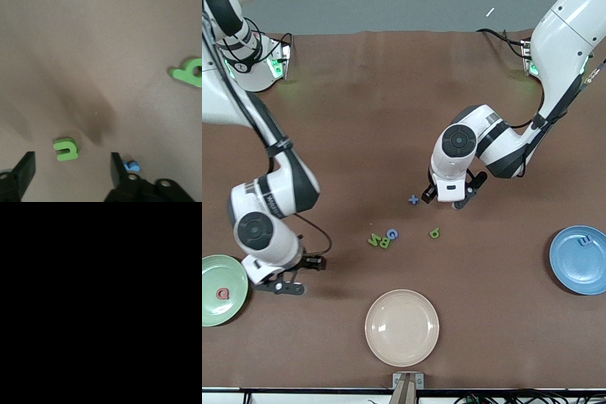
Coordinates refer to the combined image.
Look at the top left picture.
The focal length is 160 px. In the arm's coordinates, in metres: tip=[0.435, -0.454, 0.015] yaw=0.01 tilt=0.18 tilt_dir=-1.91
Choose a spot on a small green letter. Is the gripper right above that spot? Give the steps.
Small green letter: pixel (66, 149)
Spot straight below the gripper: (74, 155)
Gap right in the image ≈ -0.010 m
Gap up in the image ≈ 0.003 m
Image right, in the arm's axes = (cos(yaw), sin(yaw)) = (cos(0.01), sin(0.01)) = (1.000, 0.010)
Image up, in the arm's axes = (-sin(yaw), cos(yaw)) = (-0.010, 1.000)
Move = gap right * image right + gap up * image up = -0.010 * (1.000, 0.010) + 0.003 * (-0.010, 1.000) = (-0.010, 0.003) m
Goal = tip + move = (0.435, -0.454) + (-0.010, 0.003) = (0.425, -0.451) m
Length of the move = sqrt((-0.010)^2 + 0.003^2) = 0.010 m
Lined up (within 0.02 m)? 0.010 < 0.02, so yes
